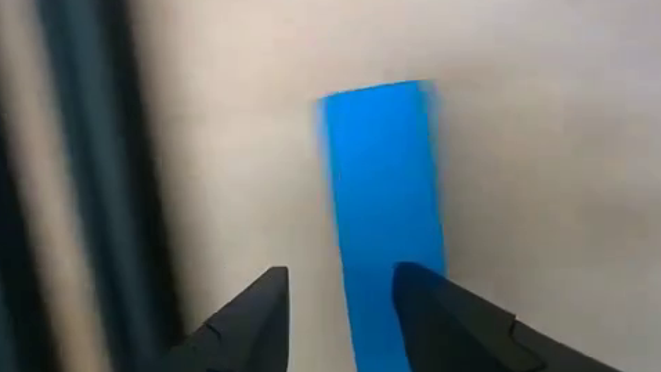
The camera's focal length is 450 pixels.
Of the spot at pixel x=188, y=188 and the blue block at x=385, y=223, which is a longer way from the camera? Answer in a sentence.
Checking the spot at pixel x=188, y=188 against the blue block at x=385, y=223, the farther from the camera turns out to be the spot at pixel x=188, y=188.
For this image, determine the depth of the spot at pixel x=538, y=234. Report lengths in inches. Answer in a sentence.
The z-distance from the camera to the spot at pixel x=538, y=234 is 4.5 inches.
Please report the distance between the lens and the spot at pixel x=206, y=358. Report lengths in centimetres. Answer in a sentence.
Along the camera's viewing axis, the spot at pixel x=206, y=358 is 6.0 centimetres out.
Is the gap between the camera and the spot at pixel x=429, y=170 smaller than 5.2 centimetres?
no
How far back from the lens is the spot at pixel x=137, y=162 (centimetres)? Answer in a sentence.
The depth of the spot at pixel x=137, y=162 is 12.1 centimetres.
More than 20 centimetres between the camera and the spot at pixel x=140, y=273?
no
